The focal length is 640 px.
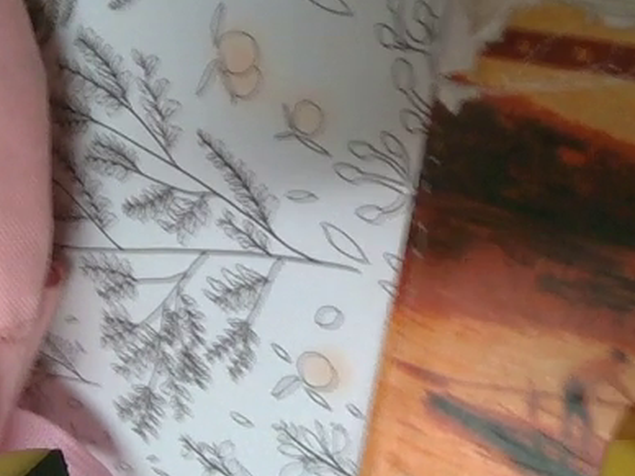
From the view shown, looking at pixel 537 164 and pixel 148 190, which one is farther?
pixel 148 190

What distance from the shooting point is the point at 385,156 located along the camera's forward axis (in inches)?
4.73

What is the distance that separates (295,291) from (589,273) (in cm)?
6.6

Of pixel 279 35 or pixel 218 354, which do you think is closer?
pixel 279 35

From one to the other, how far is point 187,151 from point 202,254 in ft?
0.078

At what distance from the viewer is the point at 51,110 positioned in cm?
16.1

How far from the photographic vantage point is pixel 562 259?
3.51 inches

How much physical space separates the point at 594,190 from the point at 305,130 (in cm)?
6.0

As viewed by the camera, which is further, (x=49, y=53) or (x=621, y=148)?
(x=49, y=53)

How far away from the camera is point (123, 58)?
0.145 meters

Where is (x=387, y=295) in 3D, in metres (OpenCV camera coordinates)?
(0.014, 0.011, 0.128)

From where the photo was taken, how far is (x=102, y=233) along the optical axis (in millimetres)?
163

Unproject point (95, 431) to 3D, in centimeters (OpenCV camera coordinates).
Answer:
(-6.4, 5.6, 18.5)

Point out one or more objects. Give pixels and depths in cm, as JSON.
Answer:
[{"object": "book", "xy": [583, 314], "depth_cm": 9.0}]

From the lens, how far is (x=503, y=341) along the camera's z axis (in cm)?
9.7

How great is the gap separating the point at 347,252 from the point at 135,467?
9.9 centimetres

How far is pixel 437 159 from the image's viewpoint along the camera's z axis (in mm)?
95

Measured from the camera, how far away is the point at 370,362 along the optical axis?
134 millimetres
